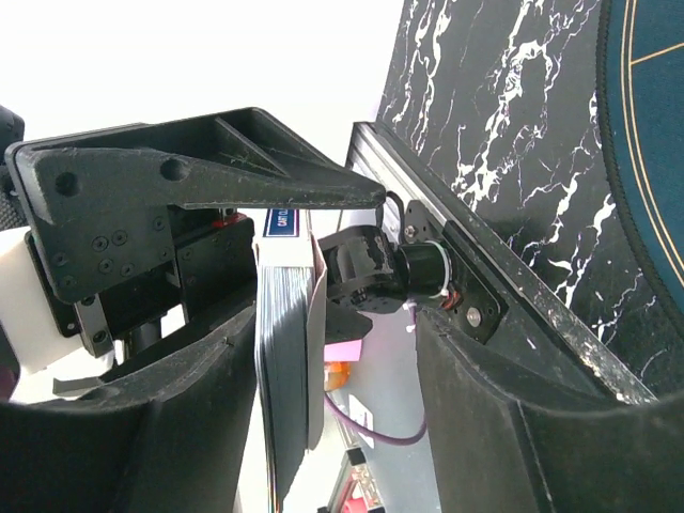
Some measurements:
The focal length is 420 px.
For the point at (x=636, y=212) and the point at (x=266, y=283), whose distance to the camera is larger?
The point at (x=636, y=212).
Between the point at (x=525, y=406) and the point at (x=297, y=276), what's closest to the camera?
The point at (x=525, y=406).
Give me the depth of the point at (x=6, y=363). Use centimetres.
Approx. 15.7 centimetres.
